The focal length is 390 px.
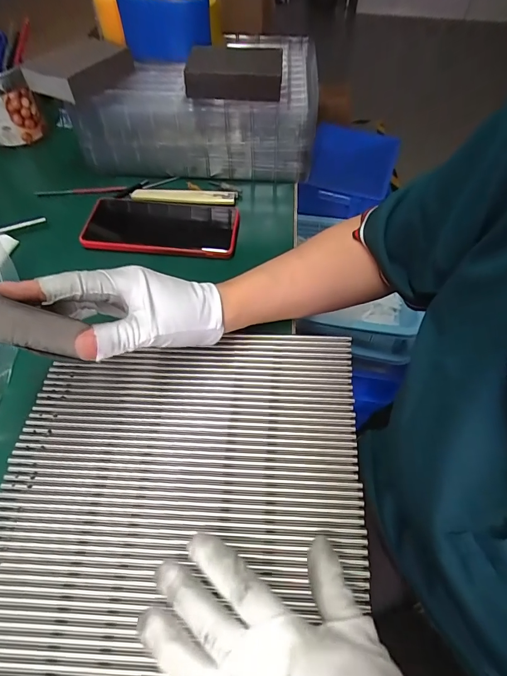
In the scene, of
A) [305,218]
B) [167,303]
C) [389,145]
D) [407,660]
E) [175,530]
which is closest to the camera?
[167,303]

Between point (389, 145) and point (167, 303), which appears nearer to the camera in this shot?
point (167, 303)

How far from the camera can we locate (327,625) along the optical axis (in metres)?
0.20

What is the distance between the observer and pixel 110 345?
254 mm

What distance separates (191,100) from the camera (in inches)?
16.45

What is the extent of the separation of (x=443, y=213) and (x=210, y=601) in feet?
0.90

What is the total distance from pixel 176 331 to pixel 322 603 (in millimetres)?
186

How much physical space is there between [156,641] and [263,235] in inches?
17.40

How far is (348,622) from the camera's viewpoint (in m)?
0.20

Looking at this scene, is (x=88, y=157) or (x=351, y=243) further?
(x=88, y=157)

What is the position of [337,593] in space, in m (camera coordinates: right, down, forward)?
(0.044, 0.136, 0.207)

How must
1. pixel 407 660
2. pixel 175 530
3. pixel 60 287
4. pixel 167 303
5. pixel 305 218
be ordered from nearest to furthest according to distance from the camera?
pixel 60 287 < pixel 167 303 < pixel 175 530 < pixel 407 660 < pixel 305 218

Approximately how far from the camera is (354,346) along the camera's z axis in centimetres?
76.0

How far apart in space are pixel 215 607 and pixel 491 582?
0.15 meters

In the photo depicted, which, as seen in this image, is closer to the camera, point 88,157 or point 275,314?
point 275,314

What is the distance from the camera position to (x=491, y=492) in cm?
20.8

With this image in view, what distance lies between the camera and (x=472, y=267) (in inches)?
9.07

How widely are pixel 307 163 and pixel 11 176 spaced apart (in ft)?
1.35

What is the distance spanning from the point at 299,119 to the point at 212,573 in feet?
1.44

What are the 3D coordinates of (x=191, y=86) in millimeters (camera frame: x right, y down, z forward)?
(-64, -260, 403)

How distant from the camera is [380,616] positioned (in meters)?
0.40

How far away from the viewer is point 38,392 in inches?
12.65

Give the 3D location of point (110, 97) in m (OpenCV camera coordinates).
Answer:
(-0.155, -0.261, 0.423)
